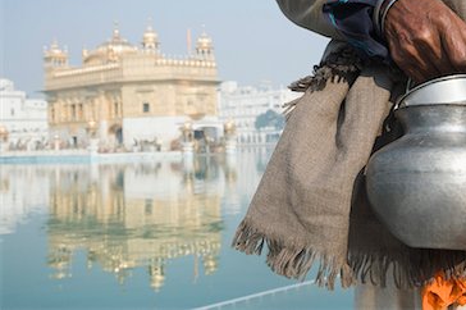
Along the camera's viewing axis, the metal water pot is 128 cm out.
